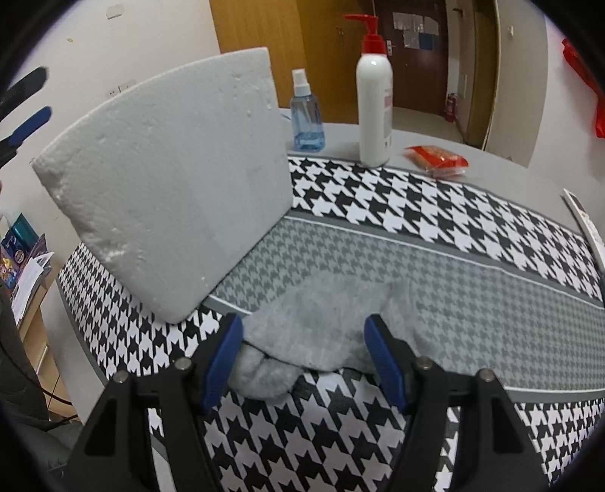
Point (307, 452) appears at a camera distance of 9.9 centimeters.
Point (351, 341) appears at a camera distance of 13.7 centimeters.
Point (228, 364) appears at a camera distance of 9.3 centimeters.
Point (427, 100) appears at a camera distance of 251.3 centimeters.
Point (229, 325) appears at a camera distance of 10.4 centimeters.
